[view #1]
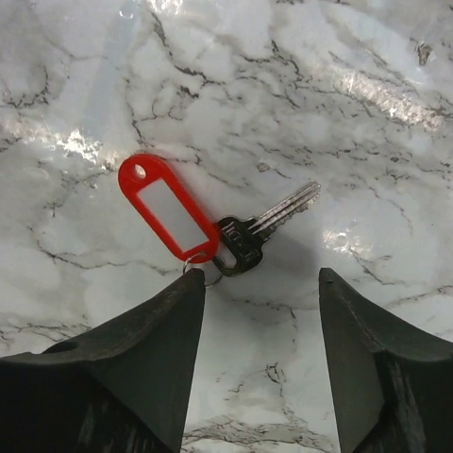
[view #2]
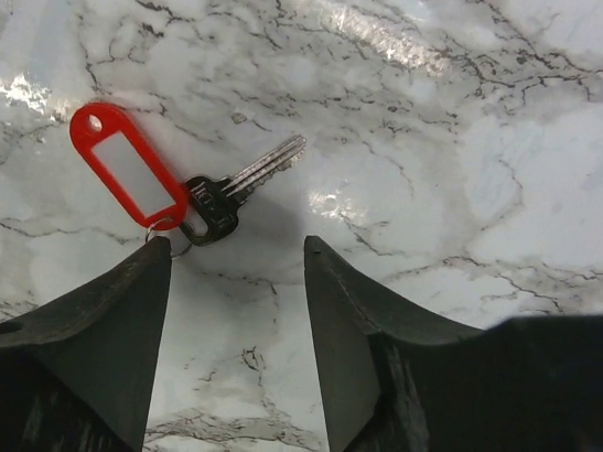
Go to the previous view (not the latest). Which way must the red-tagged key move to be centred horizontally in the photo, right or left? right
